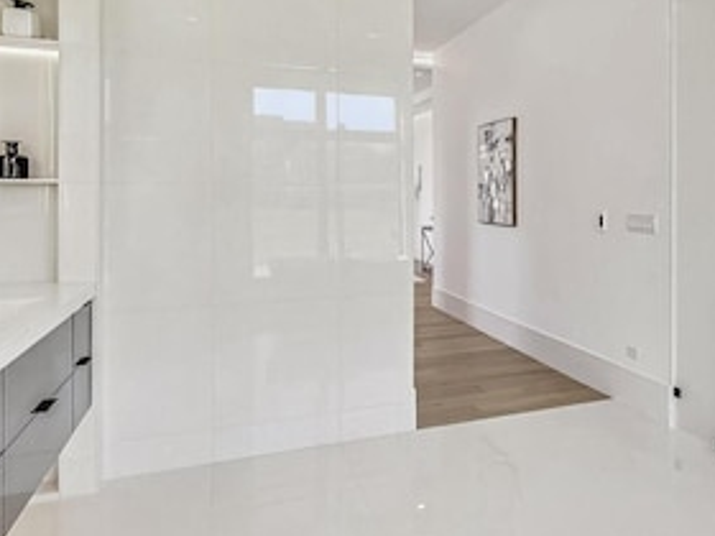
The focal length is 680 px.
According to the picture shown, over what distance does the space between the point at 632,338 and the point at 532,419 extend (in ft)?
2.62

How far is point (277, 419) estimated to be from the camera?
12.3ft

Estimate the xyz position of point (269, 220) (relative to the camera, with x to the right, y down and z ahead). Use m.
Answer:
(-0.40, -0.25, 3.64)

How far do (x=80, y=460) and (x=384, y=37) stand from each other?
242cm

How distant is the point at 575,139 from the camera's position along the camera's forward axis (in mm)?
4553

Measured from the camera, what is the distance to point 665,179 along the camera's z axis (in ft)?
11.7

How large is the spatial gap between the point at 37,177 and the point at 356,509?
1.99 metres

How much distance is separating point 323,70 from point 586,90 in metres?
1.90

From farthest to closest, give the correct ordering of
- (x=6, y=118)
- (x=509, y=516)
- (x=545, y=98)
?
(x=545, y=98) > (x=6, y=118) > (x=509, y=516)

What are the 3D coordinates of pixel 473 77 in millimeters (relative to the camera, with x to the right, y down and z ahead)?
(1130, -1849, 6403)

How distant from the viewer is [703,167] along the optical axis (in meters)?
3.26

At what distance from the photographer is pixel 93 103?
10.9 feet

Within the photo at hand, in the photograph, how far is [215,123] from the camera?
11.6 feet

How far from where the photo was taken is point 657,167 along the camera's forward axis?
3.62 m

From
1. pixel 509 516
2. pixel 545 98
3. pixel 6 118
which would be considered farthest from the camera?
pixel 545 98

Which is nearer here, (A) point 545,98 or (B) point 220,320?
(B) point 220,320

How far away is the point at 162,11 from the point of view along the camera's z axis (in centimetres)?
343

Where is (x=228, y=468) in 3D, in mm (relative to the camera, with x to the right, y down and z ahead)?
(-550, 926, 3606)

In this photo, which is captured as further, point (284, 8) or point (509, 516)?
point (284, 8)

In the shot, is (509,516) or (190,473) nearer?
(509,516)

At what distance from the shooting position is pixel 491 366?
5.15m

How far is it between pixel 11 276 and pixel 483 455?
7.47 feet

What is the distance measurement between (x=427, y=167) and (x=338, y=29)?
28.3 feet
